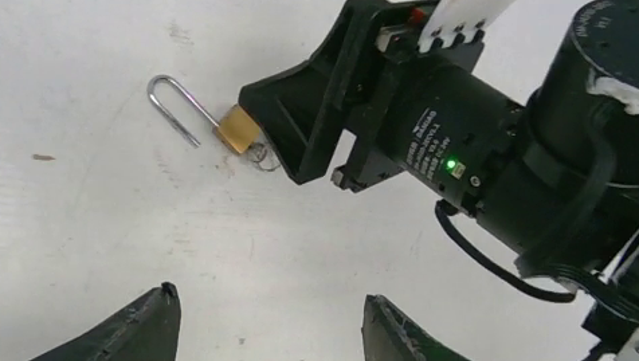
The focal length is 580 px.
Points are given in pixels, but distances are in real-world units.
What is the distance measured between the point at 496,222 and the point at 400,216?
266 millimetres

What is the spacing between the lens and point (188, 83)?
41.4 cm

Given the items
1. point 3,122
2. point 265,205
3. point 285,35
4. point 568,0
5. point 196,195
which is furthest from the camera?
point 568,0

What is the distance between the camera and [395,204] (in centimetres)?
52.7

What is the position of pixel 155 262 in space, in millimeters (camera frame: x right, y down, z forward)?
(-111, 55, 383)

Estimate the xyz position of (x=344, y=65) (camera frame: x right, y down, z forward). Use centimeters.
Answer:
(1.1, -5.3, 27.8)

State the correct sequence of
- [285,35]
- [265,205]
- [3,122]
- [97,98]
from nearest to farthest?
1. [3,122]
2. [97,98]
3. [265,205]
4. [285,35]

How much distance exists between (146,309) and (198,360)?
0.966ft

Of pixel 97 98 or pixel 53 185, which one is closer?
pixel 53 185

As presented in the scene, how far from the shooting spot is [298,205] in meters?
0.462

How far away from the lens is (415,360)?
0.311 feet

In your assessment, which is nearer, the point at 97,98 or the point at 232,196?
the point at 97,98

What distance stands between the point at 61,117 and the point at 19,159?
37 millimetres

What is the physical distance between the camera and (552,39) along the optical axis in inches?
28.11

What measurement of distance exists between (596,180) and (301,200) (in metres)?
0.273

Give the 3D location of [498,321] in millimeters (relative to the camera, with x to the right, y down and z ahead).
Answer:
(186, 147, 603)

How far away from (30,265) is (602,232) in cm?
30.4

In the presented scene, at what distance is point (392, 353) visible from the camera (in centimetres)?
10.1

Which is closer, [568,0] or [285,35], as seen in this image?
[285,35]

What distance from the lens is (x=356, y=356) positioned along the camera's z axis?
1.576 feet

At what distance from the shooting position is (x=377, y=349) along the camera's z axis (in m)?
0.120

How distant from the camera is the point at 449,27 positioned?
27.7cm
